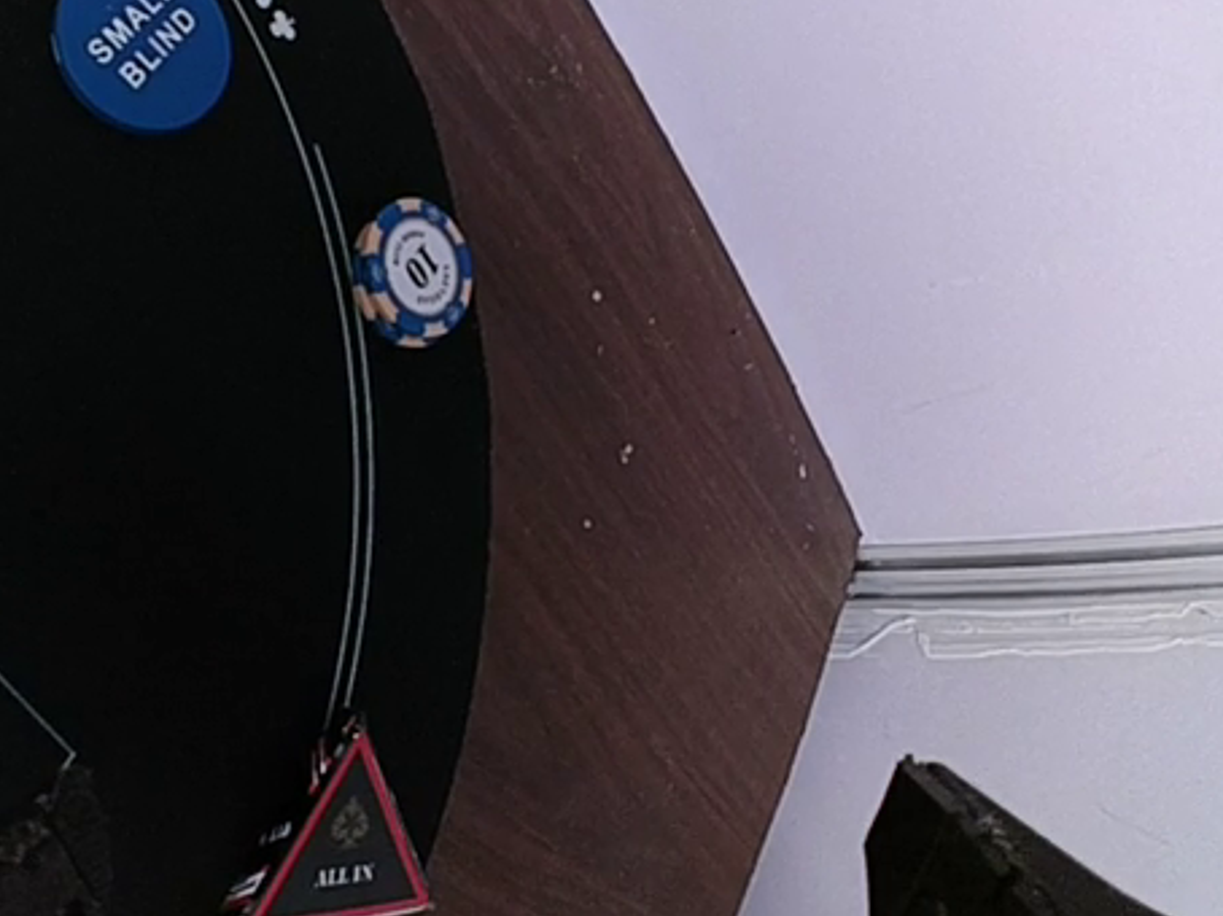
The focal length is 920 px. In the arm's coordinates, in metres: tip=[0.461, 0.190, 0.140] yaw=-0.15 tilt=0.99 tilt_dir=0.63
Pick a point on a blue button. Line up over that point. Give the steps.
Blue button: pixel (138, 25)
Going straight down, the gripper lands at: (79, 693)
Gap right in the picture ~ -0.001 m
Gap up in the picture ~ 0.155 m
Picture right, in the arm's axes = (cos(yaw), sin(yaw)) = (cos(-0.15), sin(-0.15)) = (0.989, -0.149)
Picture up, in the arm's axes = (-sin(yaw), cos(yaw)) = (0.149, 0.989)
Move = gap right * picture right + gap up * picture up = -0.001 * (0.989, -0.149) + 0.155 * (0.149, 0.989) = (0.022, 0.153) m
New position = tip + move = (0.461, 0.190) + (0.022, 0.153) = (0.483, 0.343) m
Distance to move = sqrt(0.022**2 + 0.153**2) = 0.155 m
Lined up already (within 0.02 m)? 0.155 >= 0.02, so no
